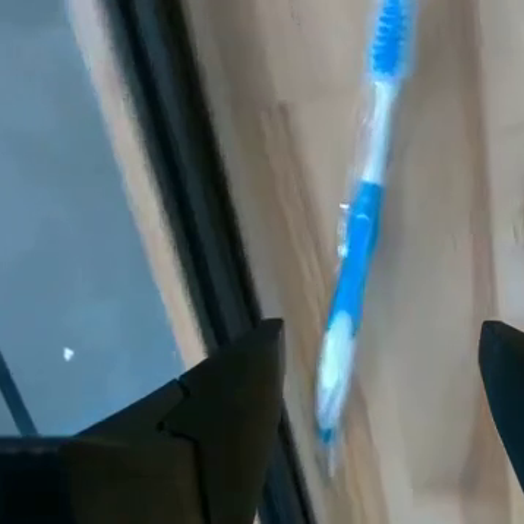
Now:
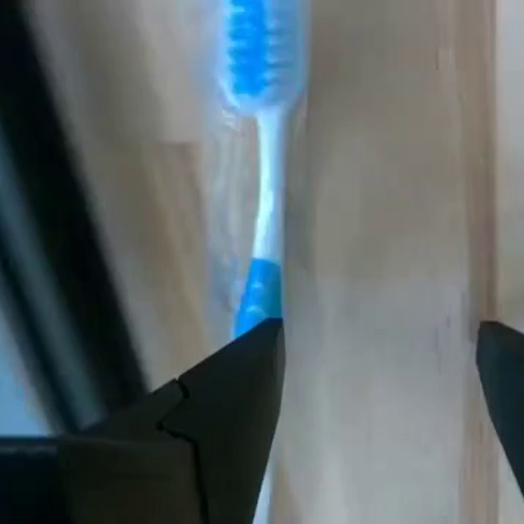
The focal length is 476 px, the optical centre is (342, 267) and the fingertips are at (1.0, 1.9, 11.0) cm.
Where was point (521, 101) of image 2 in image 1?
[498, 62]
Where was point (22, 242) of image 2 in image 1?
[191, 178]
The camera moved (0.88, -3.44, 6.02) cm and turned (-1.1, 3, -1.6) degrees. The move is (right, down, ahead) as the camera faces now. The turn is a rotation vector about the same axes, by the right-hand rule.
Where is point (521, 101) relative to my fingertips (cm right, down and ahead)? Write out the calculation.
In image 1: (498, 62)
Lens distortion: small
Corrected for the turn = (498, 62) rotated by (1.1, -3, 1.6) degrees = (478, 59)
Shift in x = 478 - 521 = -43 px
Pixels from centre = 478 - 342 = 136 px
Depth = (focal length * move right - pixels from centre * move ahead) / shift = (476 * 0.88 - 136 * 6.02) / (-43) = (418.88 - 818.72) / (-43) = -399.84 / (-43) = 9.3 cm
Right of the camera = (x - centre x) * depth / focal length = (521 - 342) * 9.3 / 476 = 3.5 cm
Down from the camera = (y - centre y) * depth / focal length = (101 - 267) * 9.3 / 476 = -3.2 cm
Offset = (right, down, depth) - fingertips = (3.5, -3.2, 9.3) - (1.0, 1.9, 11.0) = (2.5, -5.1, -1.7) cm
Between the fingers? no
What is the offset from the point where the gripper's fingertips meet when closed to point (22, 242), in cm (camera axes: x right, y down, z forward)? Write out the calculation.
In image 1: (191, 178)
Lens distortion: small
Corrected for the turn = (191, 178) rotated by (1.1, -3, 1.6) degrees = (165, 162)
Shift in x = 165 - 22 = 143 px
Pixels from centre = 165 - 342 = -177 px
Depth = (focal length * move right - pixels from centre * move ahead) / shift = (476 * 0.88 - (-177) * 6.02) / 143 = (418.88 - (-1065.54)) / 143 = 1484.42 / 143 = 10.4 cm
Right of the camera = (x - centre x) * depth / focal length = (22 - 342) * 10.4 / 476 = -7.0 cm
Down from the camera = (y - centre y) * depth / focal length = (242 - 267) * 10.4 / 476 = -0.5 cm
Offset = (right, down, depth) - fingertips = (-7.0, -0.5, 10.4) - (1.0, 1.9, 11.0) = (-8.0, -2.4, -0.6) cm
Between the fingers? no
